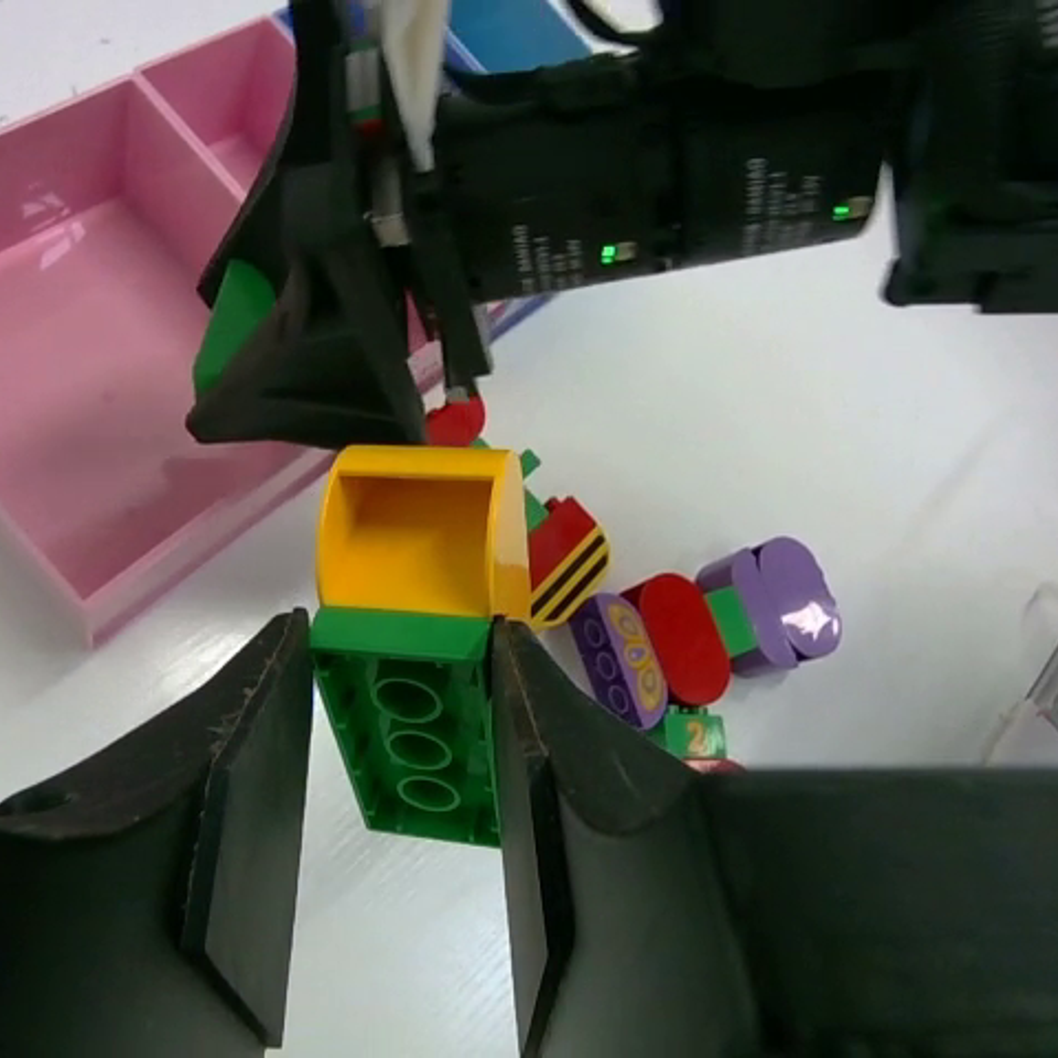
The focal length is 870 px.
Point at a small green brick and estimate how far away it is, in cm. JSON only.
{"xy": [730, 616], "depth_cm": 41.2}
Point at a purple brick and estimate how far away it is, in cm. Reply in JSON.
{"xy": [607, 629], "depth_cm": 38.6}
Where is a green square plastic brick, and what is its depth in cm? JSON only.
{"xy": [402, 677], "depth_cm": 14.6}
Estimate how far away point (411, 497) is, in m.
0.158
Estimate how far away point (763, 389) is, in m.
0.511
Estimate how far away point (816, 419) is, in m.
0.519
